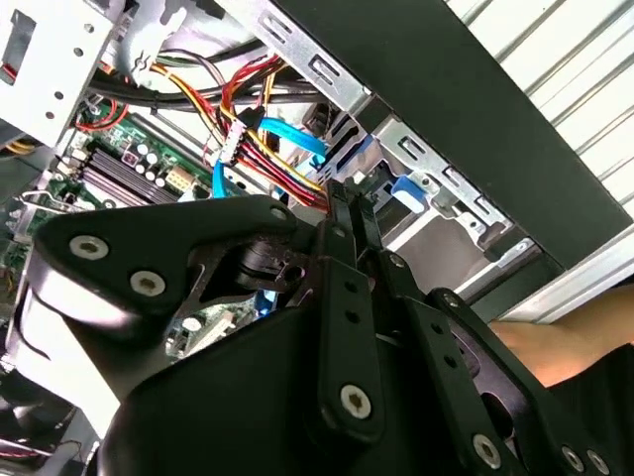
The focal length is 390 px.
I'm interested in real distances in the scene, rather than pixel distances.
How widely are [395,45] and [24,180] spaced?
328 mm

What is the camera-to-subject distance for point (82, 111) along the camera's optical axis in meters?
0.29

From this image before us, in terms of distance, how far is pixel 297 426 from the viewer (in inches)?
2.52

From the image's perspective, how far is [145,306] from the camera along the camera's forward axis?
67mm

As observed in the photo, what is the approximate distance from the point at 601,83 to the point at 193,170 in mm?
345

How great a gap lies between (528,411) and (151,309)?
86 millimetres

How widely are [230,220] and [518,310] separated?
450mm

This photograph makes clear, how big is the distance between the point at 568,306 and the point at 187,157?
0.45 meters

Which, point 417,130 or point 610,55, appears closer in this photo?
point 417,130

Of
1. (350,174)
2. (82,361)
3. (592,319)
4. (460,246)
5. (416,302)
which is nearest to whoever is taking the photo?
(82,361)

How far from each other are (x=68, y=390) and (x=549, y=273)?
0.667 ft

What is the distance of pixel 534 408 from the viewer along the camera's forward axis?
0.295 feet

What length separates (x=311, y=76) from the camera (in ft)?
0.48

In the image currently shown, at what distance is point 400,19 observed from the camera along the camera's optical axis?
0.431 feet

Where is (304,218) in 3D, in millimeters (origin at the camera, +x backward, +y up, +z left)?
(-134, 6, 4)

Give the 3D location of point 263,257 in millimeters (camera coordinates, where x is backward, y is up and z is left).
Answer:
(-110, -6, 15)

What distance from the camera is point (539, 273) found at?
0.637 feet

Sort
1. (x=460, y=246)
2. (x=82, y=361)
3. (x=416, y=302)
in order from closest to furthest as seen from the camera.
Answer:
(x=82, y=361) → (x=416, y=302) → (x=460, y=246)

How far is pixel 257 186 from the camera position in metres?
0.35

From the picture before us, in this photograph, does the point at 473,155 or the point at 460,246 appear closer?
the point at 473,155

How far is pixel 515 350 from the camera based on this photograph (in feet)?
1.45

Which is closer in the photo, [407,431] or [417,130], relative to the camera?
[407,431]

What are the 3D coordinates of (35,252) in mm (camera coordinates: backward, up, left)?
(-66, -3, 48)
